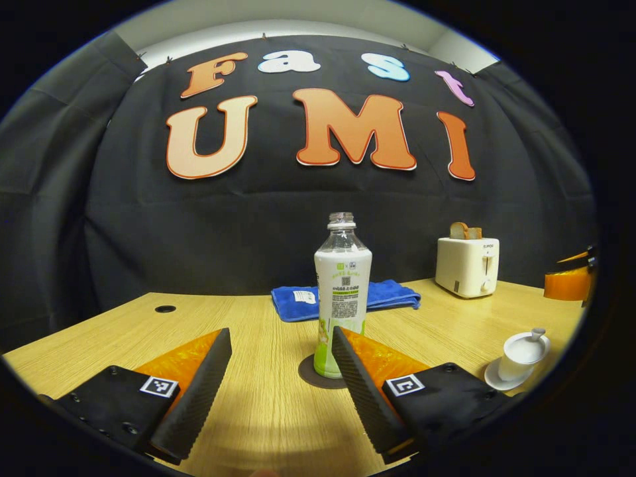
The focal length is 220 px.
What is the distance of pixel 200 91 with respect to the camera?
51.4cm

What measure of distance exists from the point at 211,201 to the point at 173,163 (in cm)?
21.0

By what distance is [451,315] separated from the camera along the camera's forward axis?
0.393 meters

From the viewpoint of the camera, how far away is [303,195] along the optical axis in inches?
23.22

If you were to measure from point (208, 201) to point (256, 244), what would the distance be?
0.206 meters

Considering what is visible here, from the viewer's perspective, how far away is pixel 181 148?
52.5cm

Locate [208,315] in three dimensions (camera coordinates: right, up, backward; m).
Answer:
(-0.254, -0.210, -0.426)

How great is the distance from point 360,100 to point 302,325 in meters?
0.774

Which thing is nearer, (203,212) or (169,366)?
(169,366)

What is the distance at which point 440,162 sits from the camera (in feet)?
2.099

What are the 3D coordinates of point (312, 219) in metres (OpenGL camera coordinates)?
(-0.015, 0.061, -0.603)

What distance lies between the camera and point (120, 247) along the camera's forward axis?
49.5 centimetres

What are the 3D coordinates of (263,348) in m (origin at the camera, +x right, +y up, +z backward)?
(-0.084, -0.211, -0.303)

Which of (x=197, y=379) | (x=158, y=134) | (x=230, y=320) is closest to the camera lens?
(x=197, y=379)

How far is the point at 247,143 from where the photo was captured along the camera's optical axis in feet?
1.793

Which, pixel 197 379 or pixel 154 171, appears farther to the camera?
pixel 154 171

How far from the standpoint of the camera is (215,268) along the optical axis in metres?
0.580

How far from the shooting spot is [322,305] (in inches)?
8.70

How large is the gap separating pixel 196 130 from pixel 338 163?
475mm

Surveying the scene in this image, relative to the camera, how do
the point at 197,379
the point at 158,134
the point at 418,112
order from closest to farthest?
the point at 197,379
the point at 158,134
the point at 418,112

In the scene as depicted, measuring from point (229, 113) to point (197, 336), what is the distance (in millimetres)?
709

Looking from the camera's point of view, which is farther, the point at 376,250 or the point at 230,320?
the point at 376,250

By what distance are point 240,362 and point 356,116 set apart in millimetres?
763
